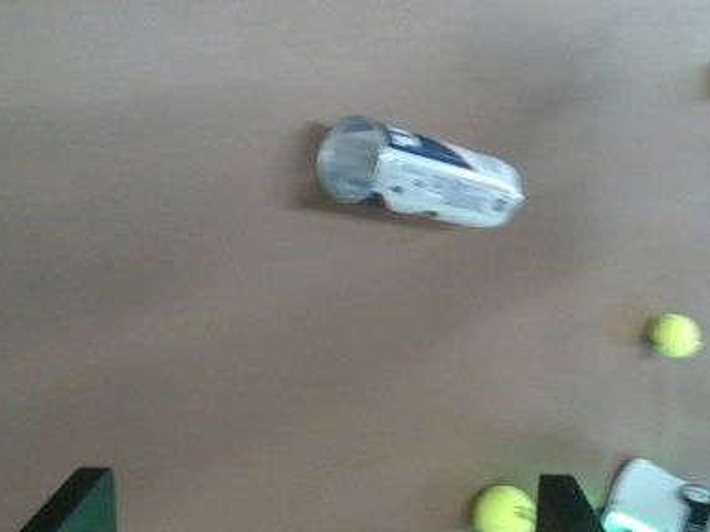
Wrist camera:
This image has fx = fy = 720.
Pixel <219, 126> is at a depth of 559 mm.
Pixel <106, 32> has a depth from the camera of 489 mm.
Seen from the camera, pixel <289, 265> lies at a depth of 626 mm.
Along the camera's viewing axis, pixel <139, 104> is 513 mm out.
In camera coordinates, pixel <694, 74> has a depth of 1129 mm.
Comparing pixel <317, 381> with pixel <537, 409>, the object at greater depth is pixel <537, 409>.
